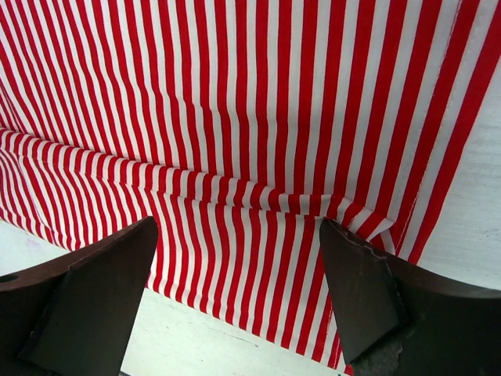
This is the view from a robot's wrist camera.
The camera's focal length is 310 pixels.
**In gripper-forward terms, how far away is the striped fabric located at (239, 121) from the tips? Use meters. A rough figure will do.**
0.03 m

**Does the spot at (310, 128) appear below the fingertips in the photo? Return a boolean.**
False

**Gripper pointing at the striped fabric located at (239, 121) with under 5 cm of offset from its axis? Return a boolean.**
True

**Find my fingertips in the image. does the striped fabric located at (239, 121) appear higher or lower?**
Higher

